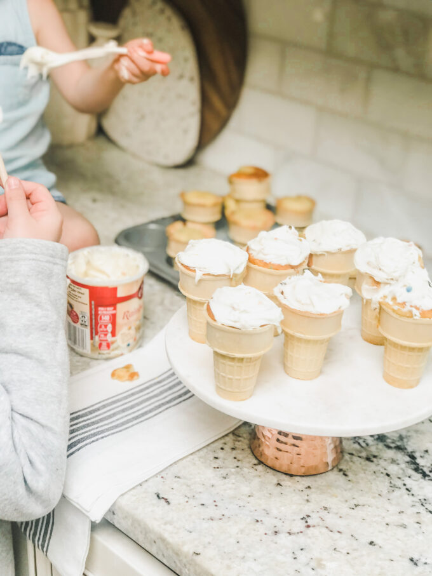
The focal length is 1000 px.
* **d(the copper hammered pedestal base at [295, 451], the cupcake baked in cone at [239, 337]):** 0.128 m.
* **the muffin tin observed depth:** 1.272 m.
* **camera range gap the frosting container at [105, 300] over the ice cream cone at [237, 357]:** 0.184 m.
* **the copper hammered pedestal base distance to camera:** 0.847 m.
